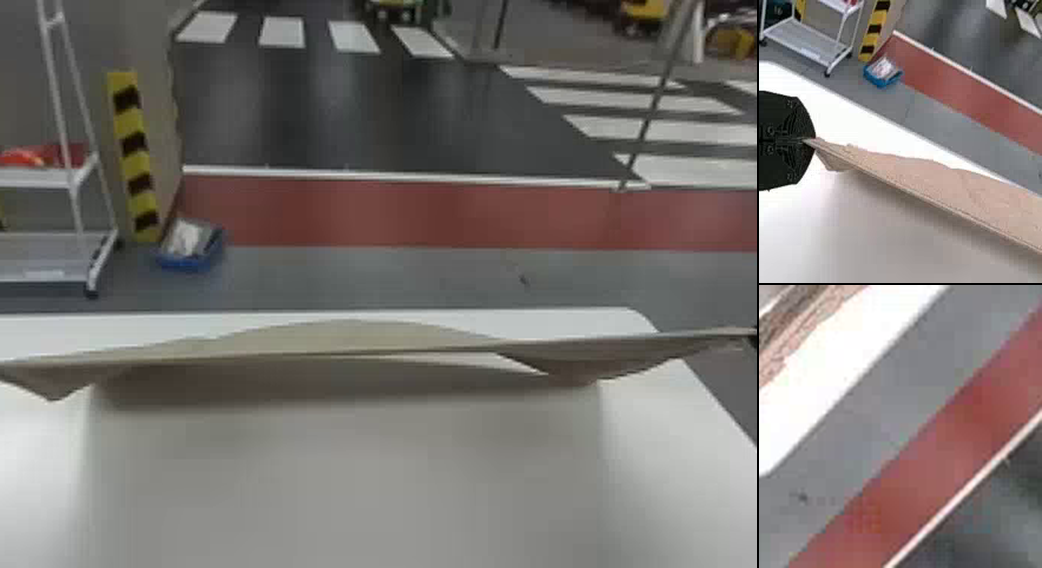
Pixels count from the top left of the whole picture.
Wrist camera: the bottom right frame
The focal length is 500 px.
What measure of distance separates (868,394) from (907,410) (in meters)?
0.282

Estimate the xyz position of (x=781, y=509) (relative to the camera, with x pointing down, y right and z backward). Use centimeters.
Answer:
(34.4, -50.0, -210.3)

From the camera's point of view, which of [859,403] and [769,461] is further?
[859,403]

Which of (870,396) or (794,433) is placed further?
(870,396)

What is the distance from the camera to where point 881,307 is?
58.1cm

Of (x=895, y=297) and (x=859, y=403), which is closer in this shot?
(x=895, y=297)

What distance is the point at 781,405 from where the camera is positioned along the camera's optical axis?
0.584 metres

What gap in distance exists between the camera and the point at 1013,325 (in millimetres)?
2250

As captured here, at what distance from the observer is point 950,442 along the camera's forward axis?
2.609m

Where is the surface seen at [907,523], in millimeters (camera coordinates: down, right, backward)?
(553, 39, -2907)

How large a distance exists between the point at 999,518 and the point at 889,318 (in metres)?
3.409

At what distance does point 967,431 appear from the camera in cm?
263.8

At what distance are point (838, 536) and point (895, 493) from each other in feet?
1.194

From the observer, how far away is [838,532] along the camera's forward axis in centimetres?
251.1

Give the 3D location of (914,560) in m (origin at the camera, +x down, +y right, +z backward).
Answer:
(0.874, 0.090, -3.329)

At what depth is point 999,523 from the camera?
12.784 feet

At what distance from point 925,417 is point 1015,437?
947mm

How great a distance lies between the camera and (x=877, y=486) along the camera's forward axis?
96.39 inches

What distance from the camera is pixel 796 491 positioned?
2.081 m

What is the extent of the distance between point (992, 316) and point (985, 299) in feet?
0.386

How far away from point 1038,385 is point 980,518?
1197 mm
